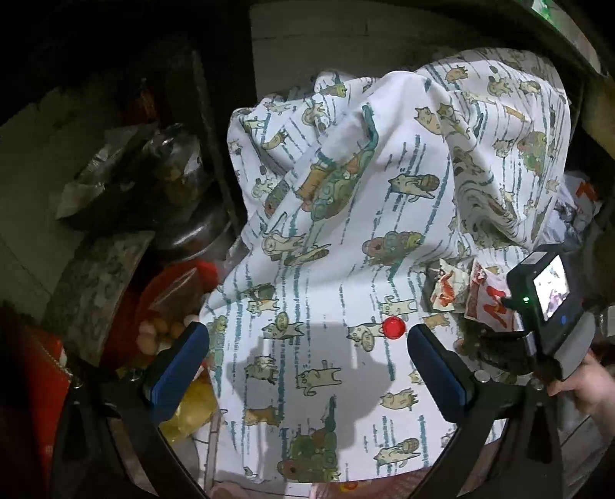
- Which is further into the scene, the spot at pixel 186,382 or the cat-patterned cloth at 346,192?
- The cat-patterned cloth at 346,192, by depth.
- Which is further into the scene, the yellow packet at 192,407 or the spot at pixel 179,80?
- The yellow packet at 192,407, by depth.
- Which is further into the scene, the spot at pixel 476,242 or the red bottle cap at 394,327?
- The spot at pixel 476,242, by depth.
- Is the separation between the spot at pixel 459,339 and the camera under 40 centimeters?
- Yes
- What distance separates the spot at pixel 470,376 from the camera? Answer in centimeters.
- The depth is 6.1 centimeters.
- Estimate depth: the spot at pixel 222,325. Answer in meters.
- Maybe 0.289 meters.
